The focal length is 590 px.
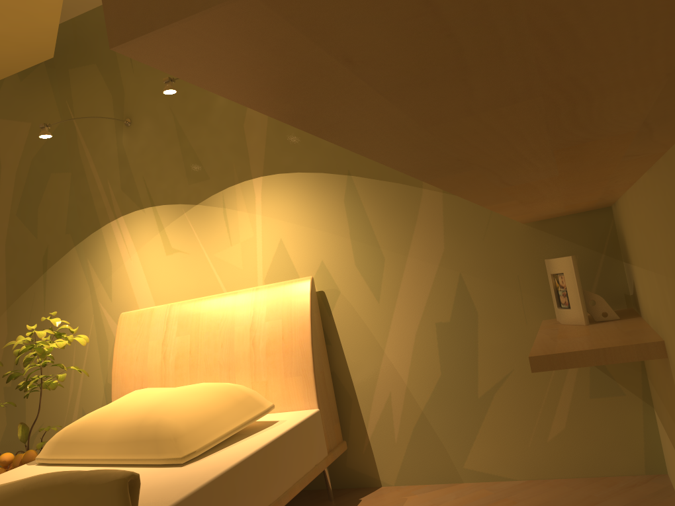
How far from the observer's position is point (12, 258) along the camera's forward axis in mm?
3133

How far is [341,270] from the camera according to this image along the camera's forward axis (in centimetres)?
243

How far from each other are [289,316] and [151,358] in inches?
27.7

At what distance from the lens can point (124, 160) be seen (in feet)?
9.34

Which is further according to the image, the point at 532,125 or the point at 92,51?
the point at 92,51

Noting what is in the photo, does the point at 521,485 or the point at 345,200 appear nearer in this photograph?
the point at 521,485

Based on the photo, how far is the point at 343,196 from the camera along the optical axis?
2.43 m

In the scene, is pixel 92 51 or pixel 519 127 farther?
pixel 92 51

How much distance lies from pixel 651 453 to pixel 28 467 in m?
2.21

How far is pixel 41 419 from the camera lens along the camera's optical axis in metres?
3.07

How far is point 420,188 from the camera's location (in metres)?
2.31

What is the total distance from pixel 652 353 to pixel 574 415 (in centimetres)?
85

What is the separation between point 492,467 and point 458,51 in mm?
2187

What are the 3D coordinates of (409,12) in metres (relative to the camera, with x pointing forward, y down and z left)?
(0.25, -0.10, -0.03)

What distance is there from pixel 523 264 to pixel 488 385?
18.7 inches

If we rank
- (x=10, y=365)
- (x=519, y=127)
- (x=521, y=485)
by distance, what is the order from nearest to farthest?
(x=519, y=127)
(x=521, y=485)
(x=10, y=365)

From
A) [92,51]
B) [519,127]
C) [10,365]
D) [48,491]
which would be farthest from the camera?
[10,365]

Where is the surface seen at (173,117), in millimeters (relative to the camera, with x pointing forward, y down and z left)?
(2737, -633, 767)

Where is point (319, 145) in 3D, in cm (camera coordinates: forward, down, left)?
(246, -45, 7)

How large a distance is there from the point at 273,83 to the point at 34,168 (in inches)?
126

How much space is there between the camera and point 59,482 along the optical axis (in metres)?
1.34

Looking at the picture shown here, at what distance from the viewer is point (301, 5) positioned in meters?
0.22

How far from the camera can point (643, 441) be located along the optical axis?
2025mm
